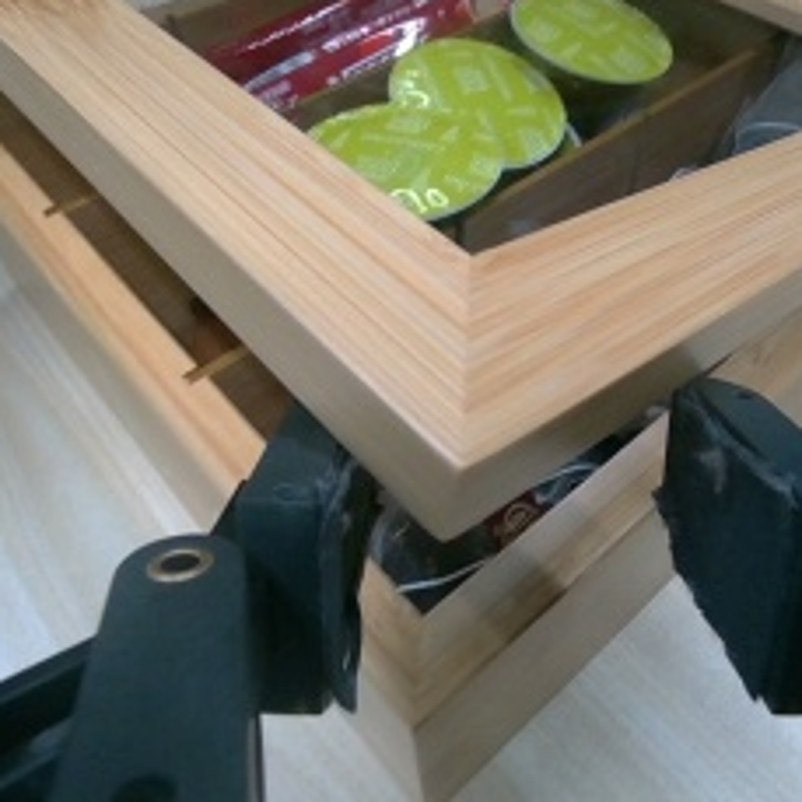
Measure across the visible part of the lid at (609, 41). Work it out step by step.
True span ≈ 5.3 cm
Endpoints: (512, 9), (672, 62)
Span in the image = √((672 - 512)² + (62 - 9)²) = 169 px
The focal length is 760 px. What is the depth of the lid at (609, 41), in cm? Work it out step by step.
Distance = focal length · true span / span in the image = 760 · 5.3 / 169 = 23.8 cm
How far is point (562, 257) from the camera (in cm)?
9.3
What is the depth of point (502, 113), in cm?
22.1
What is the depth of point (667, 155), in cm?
22.4
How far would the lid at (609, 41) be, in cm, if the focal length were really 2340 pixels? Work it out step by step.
Distance = focal length · true span / span in the image = 2340 · 5.3 / 169 = 73.4 cm
